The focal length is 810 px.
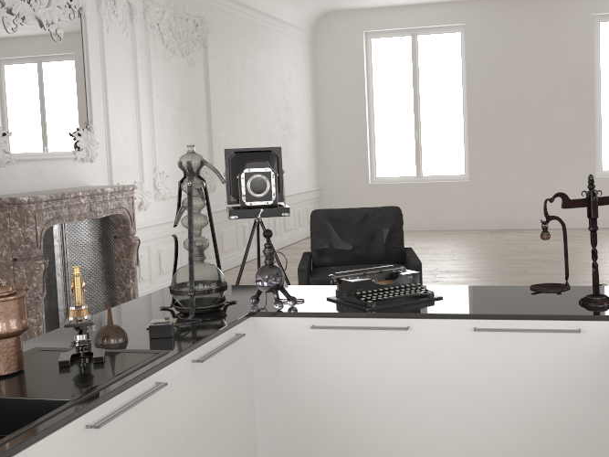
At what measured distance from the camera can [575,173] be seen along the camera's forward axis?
12.9m

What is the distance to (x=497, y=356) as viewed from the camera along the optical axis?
114 inches

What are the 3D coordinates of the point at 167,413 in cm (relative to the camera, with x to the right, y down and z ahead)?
(-41, 56, 251)

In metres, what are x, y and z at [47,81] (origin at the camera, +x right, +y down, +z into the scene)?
(-2.13, -1.22, 6.85)

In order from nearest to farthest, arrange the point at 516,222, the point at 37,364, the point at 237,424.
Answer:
the point at 37,364 < the point at 237,424 < the point at 516,222

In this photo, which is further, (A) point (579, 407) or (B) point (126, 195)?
(B) point (126, 195)

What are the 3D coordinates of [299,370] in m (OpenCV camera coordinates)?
(-0.02, 0.54, 3.13)

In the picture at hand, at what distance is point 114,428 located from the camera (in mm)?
2225

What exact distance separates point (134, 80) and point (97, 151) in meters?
1.02

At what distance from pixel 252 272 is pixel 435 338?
23.4 feet

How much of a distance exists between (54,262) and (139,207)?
1.35 meters

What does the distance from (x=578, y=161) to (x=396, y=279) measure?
10.5m

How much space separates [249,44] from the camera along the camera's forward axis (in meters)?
11.2

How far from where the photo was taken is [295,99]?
13013 mm

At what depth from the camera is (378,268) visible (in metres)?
3.41

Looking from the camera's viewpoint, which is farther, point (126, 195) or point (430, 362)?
point (126, 195)

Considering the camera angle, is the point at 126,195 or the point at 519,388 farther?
the point at 126,195

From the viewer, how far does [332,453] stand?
312cm

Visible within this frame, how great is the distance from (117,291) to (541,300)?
16.1 ft

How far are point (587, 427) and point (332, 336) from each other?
975mm

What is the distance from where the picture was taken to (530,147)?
13.1 m

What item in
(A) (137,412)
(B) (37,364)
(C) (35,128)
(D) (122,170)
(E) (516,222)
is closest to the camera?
(A) (137,412)

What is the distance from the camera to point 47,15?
22.3 ft
